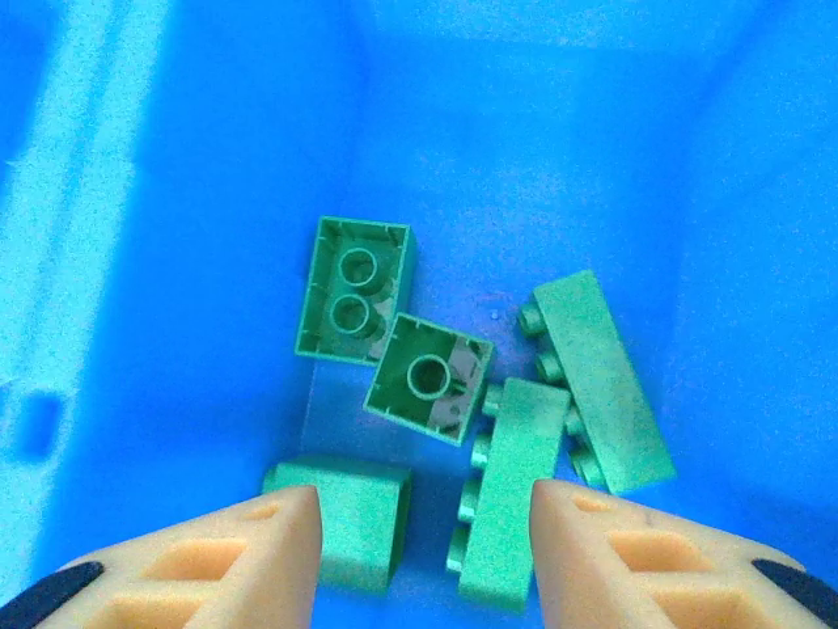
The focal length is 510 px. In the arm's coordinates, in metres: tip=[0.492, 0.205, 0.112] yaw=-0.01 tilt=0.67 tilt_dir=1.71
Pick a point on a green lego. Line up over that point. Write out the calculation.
Green lego: at (362, 258)
Spot straight below the gripper: (455, 469)
Offset right in the picture ≈ -0.029 m
Offset up in the picture ≈ 0.072 m
Picture right, in the arm's axes = (cos(yaw), sin(yaw)) = (cos(-0.01), sin(-0.01)) = (1.000, -0.010)
Picture up, in the arm's axes = (-sin(yaw), cos(yaw)) = (0.010, 1.000)
Move = offset right × picture right + offset up × picture up = -0.029 × (1.000, -0.010) + 0.072 × (0.010, 1.000) = (-0.028, 0.072) m
Goal = tip + move = (0.492, 0.205) + (-0.028, 0.072) = (0.464, 0.277) m
Length of the move = √((-0.028)² + 0.072²) = 0.077 m
Lined up already (within 0.02 m)? 0.077 ≥ 0.02, so no
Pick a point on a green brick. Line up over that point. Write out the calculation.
Green brick: at (621, 452)
Spot straight below the gripper: (455, 469)
Offset right in the picture ≈ 0.049 m
Offset up in the picture ≈ 0.006 m
Picture right, in the arm's axes = (cos(yaw), sin(yaw)) = (cos(-0.01), sin(-0.01)) = (1.000, -0.010)
Picture up, in the arm's axes = (-sin(yaw), cos(yaw)) = (0.010, 1.000)
Move = offset right × picture right + offset up × picture up = 0.049 × (1.000, -0.010) + 0.006 × (0.010, 1.000) = (0.049, 0.006) m
Goal = tip + move = (0.492, 0.205) + (0.049, 0.006) = (0.541, 0.211) m
Length of the move = √(0.049² + 0.006²) = 0.049 m
Lined up already (within 0.02 m)? 0.049 ≥ 0.02, so no
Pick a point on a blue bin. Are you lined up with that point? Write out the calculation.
Blue bin: at (644, 143)
Spot straight below the gripper: (455, 469)
Offset right in the picture ≈ 0.074 m
Offset up in the picture ≈ 0.116 m
Picture right, in the arm's axes = (cos(yaw), sin(yaw)) = (cos(-0.01), sin(-0.01)) = (1.000, -0.010)
Picture up, in the arm's axes = (-sin(yaw), cos(yaw)) = (0.010, 1.000)
Move = offset right × picture right + offset up × picture up = 0.074 × (1.000, -0.010) + 0.116 × (0.010, 1.000) = (0.075, 0.115) m
Goal = tip + move = (0.492, 0.205) + (0.075, 0.115) = (0.567, 0.320) m
Length of the move = √(0.075² + 0.115²) = 0.137 m
Lined up (within 0.02 m)? 0.137 ≥ 0.02, so no
